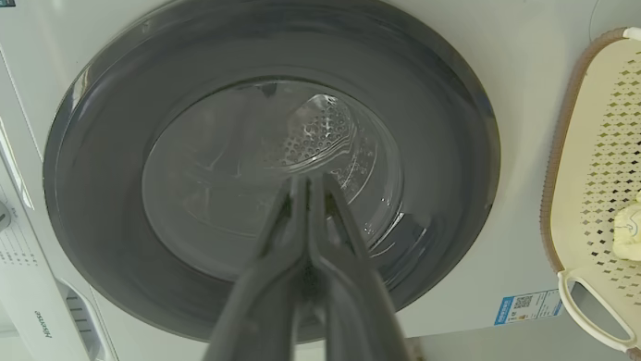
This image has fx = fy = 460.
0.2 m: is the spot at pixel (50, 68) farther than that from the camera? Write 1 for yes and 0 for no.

1

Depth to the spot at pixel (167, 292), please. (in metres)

0.559

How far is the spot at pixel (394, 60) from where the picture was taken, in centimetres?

40.2

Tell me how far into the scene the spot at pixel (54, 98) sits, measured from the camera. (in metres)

0.415

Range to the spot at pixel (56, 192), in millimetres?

434

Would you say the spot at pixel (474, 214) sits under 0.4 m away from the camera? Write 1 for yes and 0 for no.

0

